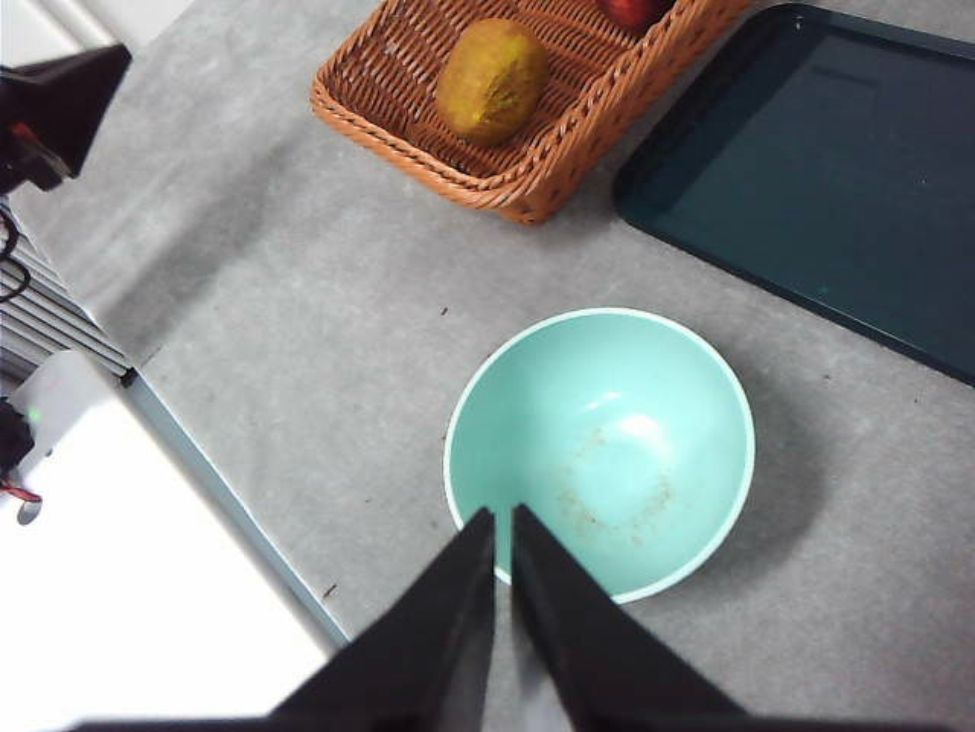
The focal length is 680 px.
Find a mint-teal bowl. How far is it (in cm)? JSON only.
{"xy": [607, 420], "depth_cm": 31.4}
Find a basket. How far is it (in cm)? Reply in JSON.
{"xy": [374, 87], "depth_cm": 43.8}
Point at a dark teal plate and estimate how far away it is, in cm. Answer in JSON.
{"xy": [811, 166], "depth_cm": 34.2}
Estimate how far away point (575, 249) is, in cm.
37.4
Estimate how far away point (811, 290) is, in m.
0.312
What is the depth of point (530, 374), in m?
0.299
